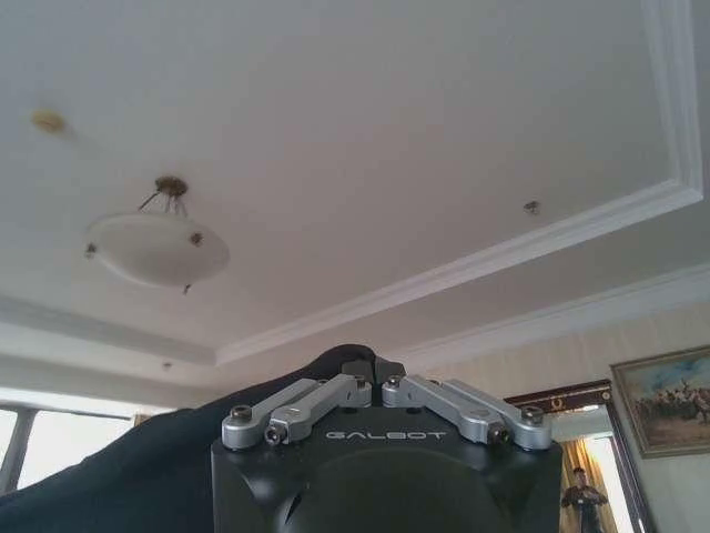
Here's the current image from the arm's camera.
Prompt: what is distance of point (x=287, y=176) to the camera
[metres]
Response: Looks like 2.00 m.

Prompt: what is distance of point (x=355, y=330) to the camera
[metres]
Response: Looks like 3.41 m.

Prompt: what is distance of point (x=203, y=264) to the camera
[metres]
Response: Looks like 1.87 m.

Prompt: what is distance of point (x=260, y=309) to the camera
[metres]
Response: Looks like 3.26 m.

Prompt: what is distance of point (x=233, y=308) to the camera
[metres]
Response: Looks like 3.22 m.

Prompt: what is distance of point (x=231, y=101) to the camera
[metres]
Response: Looks like 1.63 m.

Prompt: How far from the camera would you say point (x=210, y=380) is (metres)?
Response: I'd estimate 4.50 m.

